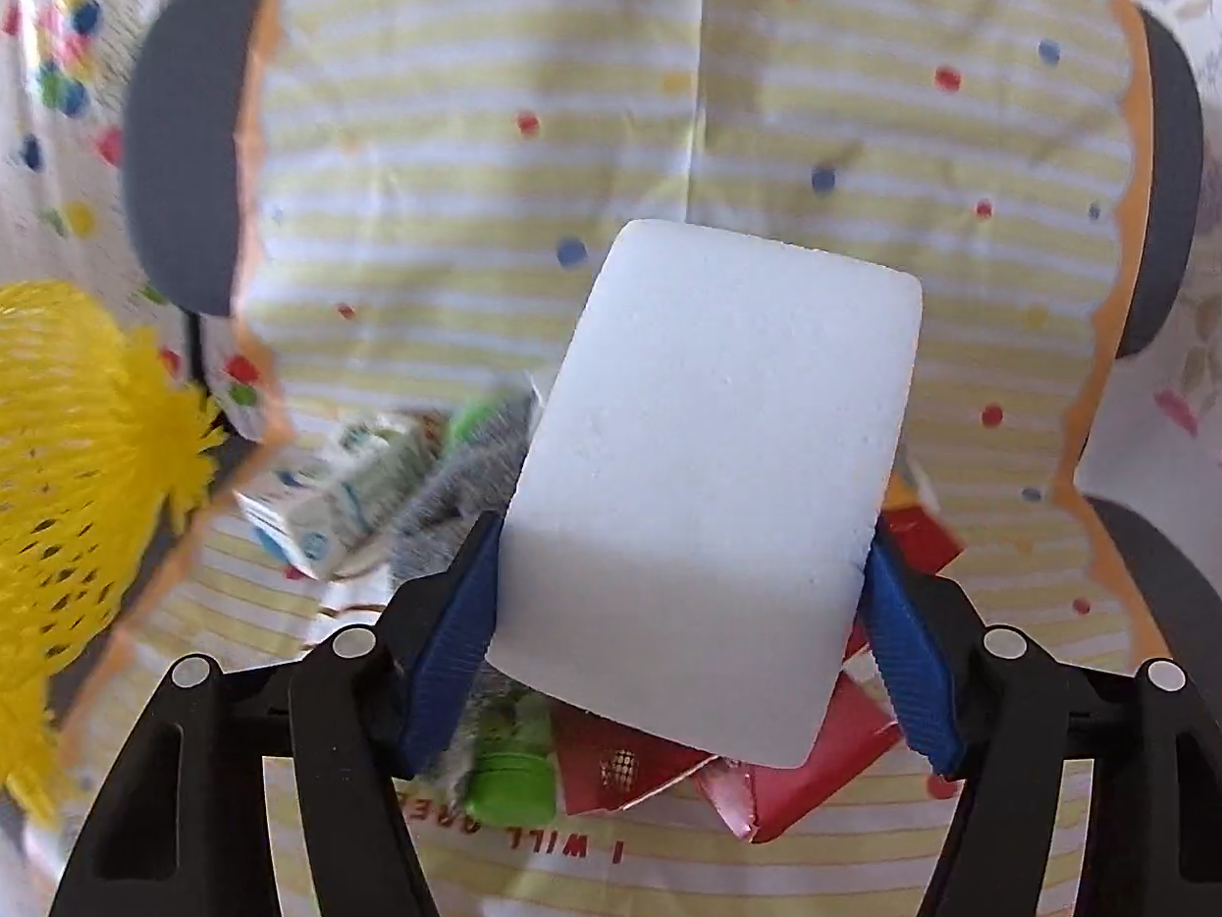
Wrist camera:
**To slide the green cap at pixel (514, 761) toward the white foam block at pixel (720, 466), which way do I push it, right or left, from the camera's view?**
right

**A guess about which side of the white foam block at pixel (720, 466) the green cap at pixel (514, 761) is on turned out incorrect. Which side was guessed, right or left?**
right

